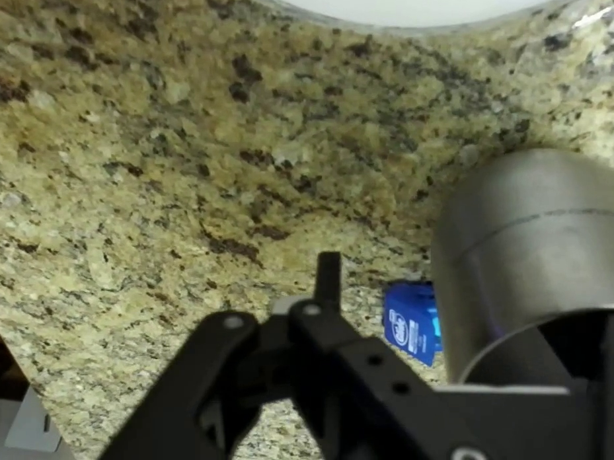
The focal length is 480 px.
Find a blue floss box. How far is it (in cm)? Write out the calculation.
Position in the image: (407, 324)
Edges: (407, 281), (414, 357)
Apparent size = sqrt((414 - 407)^2 + (357 - 281)^2) = 76 px
True size: about 4.2 cm
Distance = focal length * true size / apparent size = 480 * 4.2 / 76 = 26.5 cm
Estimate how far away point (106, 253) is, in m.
0.282
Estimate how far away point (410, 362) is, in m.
0.309
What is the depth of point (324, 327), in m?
0.113
